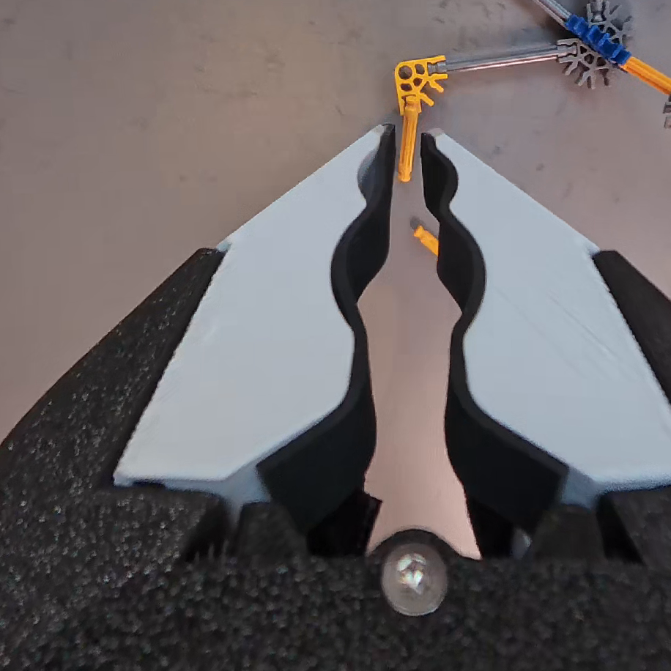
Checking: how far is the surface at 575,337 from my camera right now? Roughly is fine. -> Maybe 8 cm.
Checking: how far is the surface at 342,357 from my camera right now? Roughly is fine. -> Maybe 8 cm.
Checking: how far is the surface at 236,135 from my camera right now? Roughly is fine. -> Maybe 17 cm.
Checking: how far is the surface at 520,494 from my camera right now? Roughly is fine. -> Maybe 7 cm.
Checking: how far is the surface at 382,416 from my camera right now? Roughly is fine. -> Maybe 21 cm.
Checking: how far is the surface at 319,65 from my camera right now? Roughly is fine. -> Maybe 16 cm.
